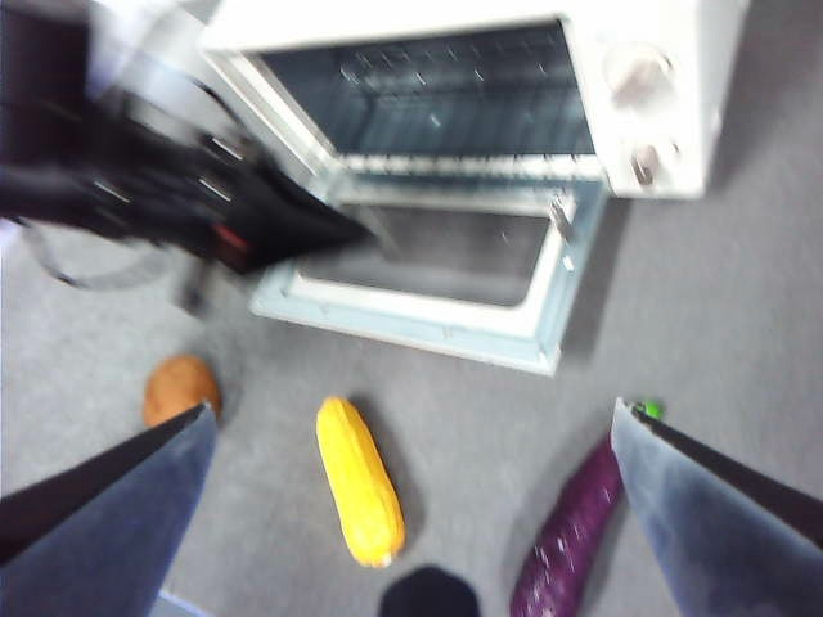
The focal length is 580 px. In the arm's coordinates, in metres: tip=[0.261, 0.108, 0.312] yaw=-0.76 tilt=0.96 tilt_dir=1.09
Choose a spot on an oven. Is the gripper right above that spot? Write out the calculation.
Oven: at (617, 77)
Going straight down, the gripper lands at: (581, 567)
Offset right in the image ≈ 0.073 m
Offset up in the image ≈ 0.243 m
Image right, in the arm's axes = (cos(yaw), sin(yaw)) = (cos(-0.76), sin(-0.76)) = (0.725, -0.689)
Image up, in the arm's axes = (-sin(yaw), cos(yaw)) = (0.689, 0.725)
Move = offset right * image right + offset up * image up = 0.073 * (0.725, -0.689) + 0.243 * (0.689, 0.725) = (0.220, 0.126) m
New position = tip + move = (0.261, 0.108) + (0.220, 0.126) = (0.481, 0.234) m
Length of the move = sqrt(0.220^2 + 0.126^2) = 0.254 m
Lined up (within 0.02 m)? 0.254 >= 0.02, so no
